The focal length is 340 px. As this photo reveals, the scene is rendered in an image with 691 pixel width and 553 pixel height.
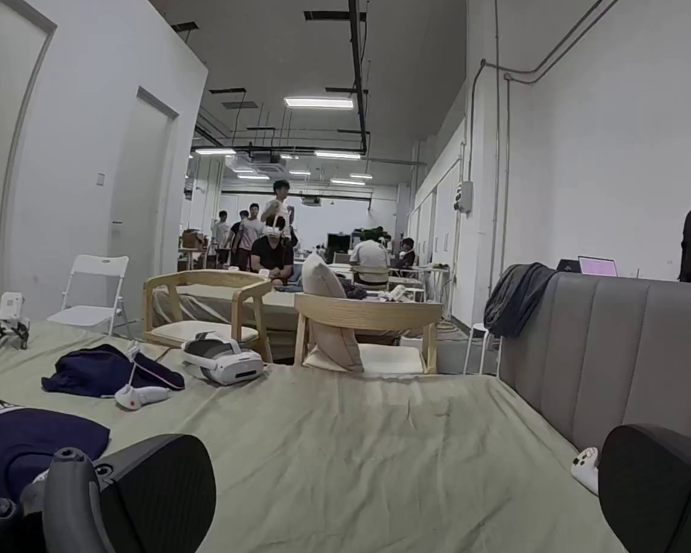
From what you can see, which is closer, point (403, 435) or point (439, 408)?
point (403, 435)

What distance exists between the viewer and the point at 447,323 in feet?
14.81

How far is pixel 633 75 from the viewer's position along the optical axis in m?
1.56

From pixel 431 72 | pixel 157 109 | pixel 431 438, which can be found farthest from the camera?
pixel 431 72

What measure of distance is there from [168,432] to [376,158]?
7655 mm

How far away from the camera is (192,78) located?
3.49 m

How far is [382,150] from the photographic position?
308.88 inches

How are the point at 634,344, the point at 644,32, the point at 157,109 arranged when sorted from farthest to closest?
the point at 157,109 > the point at 644,32 > the point at 634,344

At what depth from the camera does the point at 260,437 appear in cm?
64.1

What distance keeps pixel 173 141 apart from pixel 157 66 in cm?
91.0

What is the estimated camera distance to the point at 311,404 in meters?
0.83

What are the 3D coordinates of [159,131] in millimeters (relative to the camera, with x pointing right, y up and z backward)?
(-2106, 1538, -3233)

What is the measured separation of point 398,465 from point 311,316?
2.164ft

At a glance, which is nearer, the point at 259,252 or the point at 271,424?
the point at 271,424

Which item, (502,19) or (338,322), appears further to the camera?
(502,19)

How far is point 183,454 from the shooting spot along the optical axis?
82 millimetres

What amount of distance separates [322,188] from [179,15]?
16.064ft

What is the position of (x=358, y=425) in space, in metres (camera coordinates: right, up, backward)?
(0.020, -0.337, -0.730)

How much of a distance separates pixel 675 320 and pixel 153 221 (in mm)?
4116

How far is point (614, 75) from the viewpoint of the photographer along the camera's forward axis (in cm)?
178.7

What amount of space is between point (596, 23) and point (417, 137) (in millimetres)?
5948

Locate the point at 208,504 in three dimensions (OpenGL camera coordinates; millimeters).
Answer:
(-45, -70, -87)

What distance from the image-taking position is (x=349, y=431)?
69.7 cm
